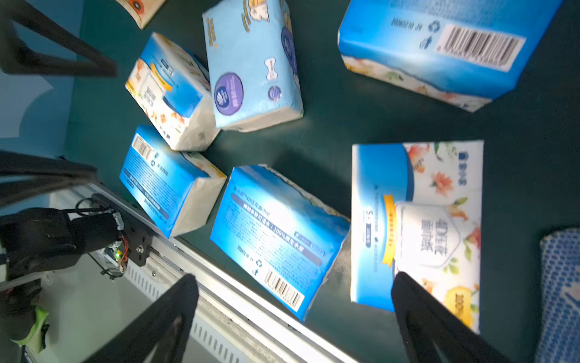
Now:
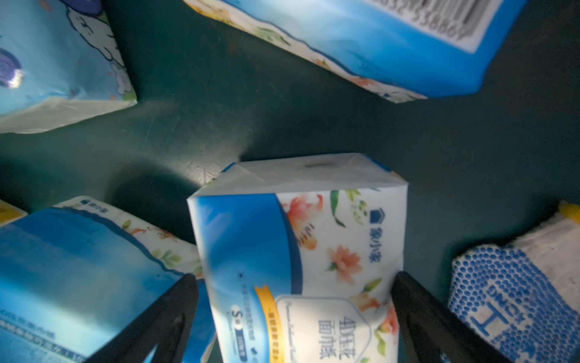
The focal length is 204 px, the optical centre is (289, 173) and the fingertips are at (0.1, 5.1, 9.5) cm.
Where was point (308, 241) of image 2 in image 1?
[419, 168]
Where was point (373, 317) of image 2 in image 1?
[461, 225]
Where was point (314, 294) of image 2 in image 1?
[420, 202]
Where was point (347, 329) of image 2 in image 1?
[441, 228]
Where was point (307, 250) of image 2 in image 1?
[418, 173]
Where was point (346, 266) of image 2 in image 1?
[442, 185]
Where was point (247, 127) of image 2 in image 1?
[364, 131]
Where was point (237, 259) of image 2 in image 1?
[375, 177]
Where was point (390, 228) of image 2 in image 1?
[472, 164]
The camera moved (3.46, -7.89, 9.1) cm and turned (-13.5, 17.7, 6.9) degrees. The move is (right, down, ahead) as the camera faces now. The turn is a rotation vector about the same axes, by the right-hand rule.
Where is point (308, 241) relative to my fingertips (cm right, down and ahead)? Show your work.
In image 1: (419, 168)
Lens distortion: small
Corrected for the turn = (419, 168) rotated by (13.5, -17.7, -6.9) degrees = (342, 112)
Shift in y = 112 - 241 = -129 px
Pixels from centre = 112 - 173 = -61 px
Depth = (focal length × move down - pixels from centre × move ahead) / shift = (204 × (-7.89) - (-61) × 9.1) / (-129) = (-1609.56 - (-555.1)) / (-129) = -1054.46 / (-129) = 8.2 cm
Right of the camera = (x - centre x) × depth / focal length = (308 - 289) × 8.2 / 204 = 0.8 cm
Down from the camera = (y - centre y) × depth / focal length = (241 - 173) × 8.2 / 204 = 2.7 cm
From the fingertips = (right, down, depth) - fingertips = (0.8, 2.7, 8.2) - (0.1, 5.1, 9.5) = (0.7, -2.4, -1.3) cm
Would the fingertips close on that exact spot? no
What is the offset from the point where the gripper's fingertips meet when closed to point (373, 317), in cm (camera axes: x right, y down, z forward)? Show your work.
In image 1: (461, 225)
Lens distortion: small
Corrected for the turn = (461, 225) rotated by (13.5, -17.7, -6.9) degrees = (373, 157)
Shift in y = 157 - 317 = -160 px
Pixels from centre = 157 - 173 = -16 px
Depth = (focal length × move down - pixels from centre × move ahead) / shift = (204 × (-7.89) - (-16) × 9.1) / (-160) = (-1609.56 - (-145.6)) / (-160) = -1463.96 / (-160) = 9.1 cm
Right of the camera ≈ 3.8 cm
Down from the camera ≈ 6.0 cm
From the fingertips = (right, down, depth) - fingertips = (3.8, 6.0, 9.1) - (0.1, 5.1, 9.5) = (3.7, 0.9, -0.4) cm
Would the fingertips close on that exact spot? maybe
